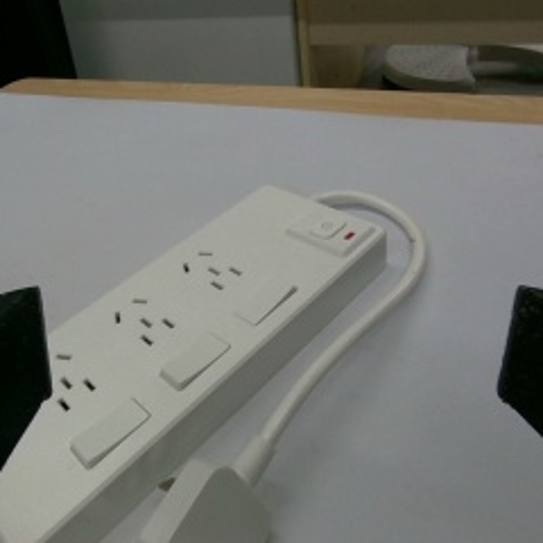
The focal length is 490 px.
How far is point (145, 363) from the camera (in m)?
0.208
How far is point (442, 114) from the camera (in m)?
0.420
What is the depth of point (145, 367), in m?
0.206
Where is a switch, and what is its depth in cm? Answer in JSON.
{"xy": [207, 349], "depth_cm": 20.7}
